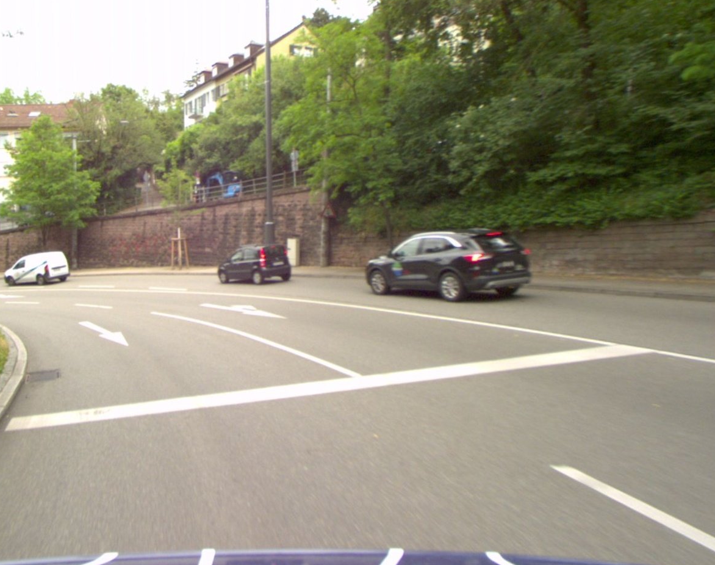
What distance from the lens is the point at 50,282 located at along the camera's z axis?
98.2 ft

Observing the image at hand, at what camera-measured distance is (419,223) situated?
23.5 metres

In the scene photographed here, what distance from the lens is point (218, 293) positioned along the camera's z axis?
2009cm

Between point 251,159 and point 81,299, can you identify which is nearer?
point 81,299

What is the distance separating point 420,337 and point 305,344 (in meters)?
1.95

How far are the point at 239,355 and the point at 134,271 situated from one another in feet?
81.1

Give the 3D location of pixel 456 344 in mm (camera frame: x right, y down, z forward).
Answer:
(1396, 976, 9577)

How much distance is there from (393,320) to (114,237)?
2967 cm

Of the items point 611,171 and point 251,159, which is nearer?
point 611,171

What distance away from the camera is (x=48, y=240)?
114 ft

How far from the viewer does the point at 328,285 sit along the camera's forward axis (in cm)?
2006

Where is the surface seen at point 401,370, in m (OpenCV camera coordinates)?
(0.45, 1.16, 7.81)

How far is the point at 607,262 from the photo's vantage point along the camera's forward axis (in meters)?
18.0

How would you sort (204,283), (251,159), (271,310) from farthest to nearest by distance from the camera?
(251,159) > (204,283) > (271,310)

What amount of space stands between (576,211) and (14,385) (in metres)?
16.2

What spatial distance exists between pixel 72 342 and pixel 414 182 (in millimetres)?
16623

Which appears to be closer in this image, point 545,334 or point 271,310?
point 545,334

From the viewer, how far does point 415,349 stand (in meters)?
9.16

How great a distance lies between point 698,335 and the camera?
978 cm

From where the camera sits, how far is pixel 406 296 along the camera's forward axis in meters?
15.9

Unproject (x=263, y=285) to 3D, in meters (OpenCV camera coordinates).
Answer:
(-3.90, 0.13, 21.74)

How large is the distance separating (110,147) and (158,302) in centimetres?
2943

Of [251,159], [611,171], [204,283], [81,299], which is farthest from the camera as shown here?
[251,159]
